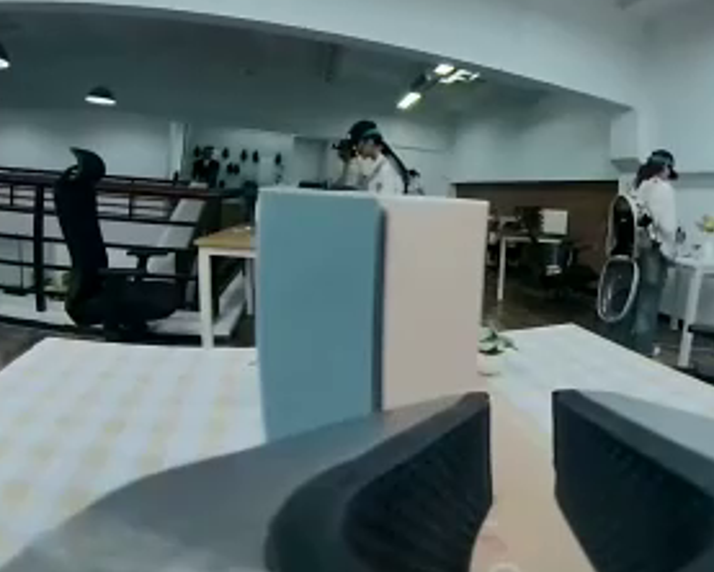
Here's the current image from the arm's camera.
Of point x=349, y=57 and point x=398, y=256, the one farther from the camera is point x=349, y=57.
The camera sees point x=403, y=289 at a depth of 21cm.
Looking at point x=171, y=76 and point x=256, y=171, what sits nearer the lens is point x=171, y=76.
From where the picture was taken, point x=369, y=76 is about 497cm away.
